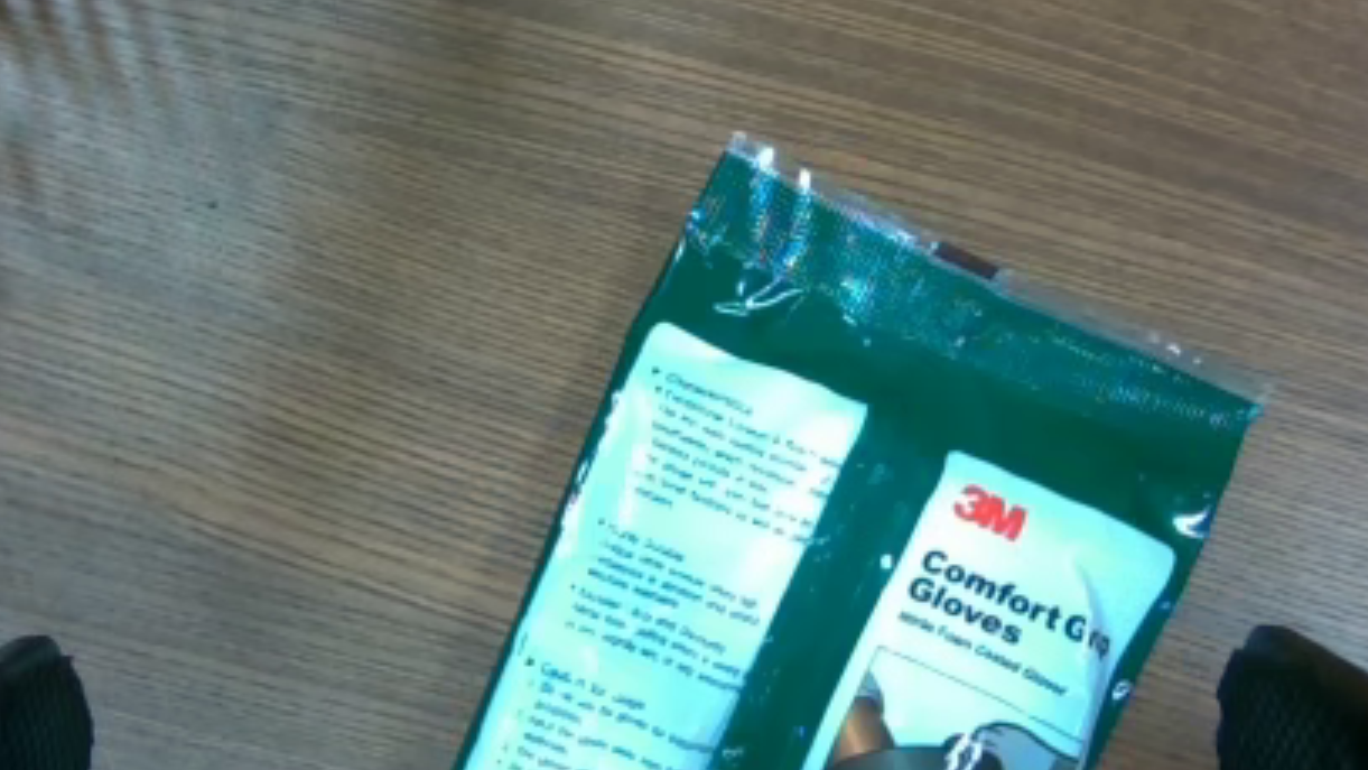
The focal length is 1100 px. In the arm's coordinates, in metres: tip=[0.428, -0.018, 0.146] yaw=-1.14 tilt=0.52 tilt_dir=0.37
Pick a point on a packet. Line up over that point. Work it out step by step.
Packet: pixel (902, 479)
Where the gripper would land: (625, 507)
Offset right in the image ≈ 0.061 m
Offset up in the image ≈ 0.006 m
Image right, in the arm's axes = (cos(yaw), sin(yaw)) = (cos(-1.14), sin(-1.14)) = (0.418, -0.909)
Image up, in the arm's axes = (-sin(yaw), cos(yaw)) = (0.909, 0.418)
Move = offset right × image right + offset up × image up = 0.061 × (0.418, -0.909) + 0.006 × (0.909, 0.418) = (0.031, -0.053) m
New position = tip + move = (0.428, -0.018) + (0.031, -0.053) = (0.459, -0.071) m
Distance to move = √(0.031² + (-0.053)²) = 0.061 m
Lined up before the move (within 0.02 m)? 0.061 ≥ 0.02, so no
